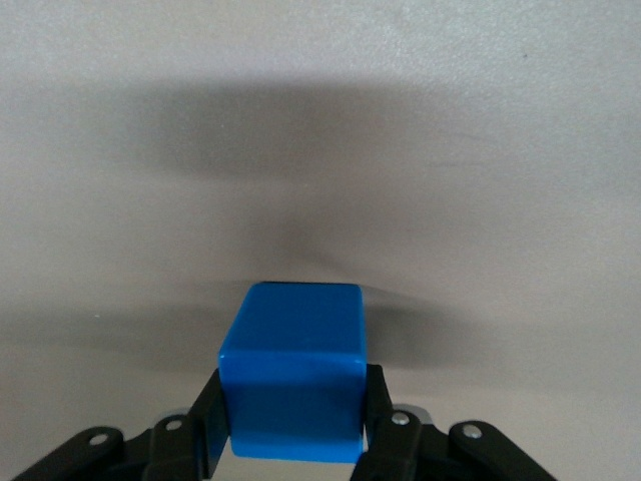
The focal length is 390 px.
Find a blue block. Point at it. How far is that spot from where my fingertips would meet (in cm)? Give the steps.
Where the fingertips would meet: pixel (297, 383), depth: about 16.4 cm
Blue block: pixel (292, 360), depth: about 12.9 cm
Forward = object depth - fingertip depth = 12.9 - 16.4 = -3.5 cm
Right of the fingertips: about 0.1 cm
Down from the fingertips: about -2.0 cm
Distance = sqrt(forward^2 + right^2 + down^2) = sqrt((-3.5)^2 + 0.1^2 + (-2.0)^2) = 4.0 cm
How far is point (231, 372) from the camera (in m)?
0.132
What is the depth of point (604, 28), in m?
0.125
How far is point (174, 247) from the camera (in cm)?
17.1
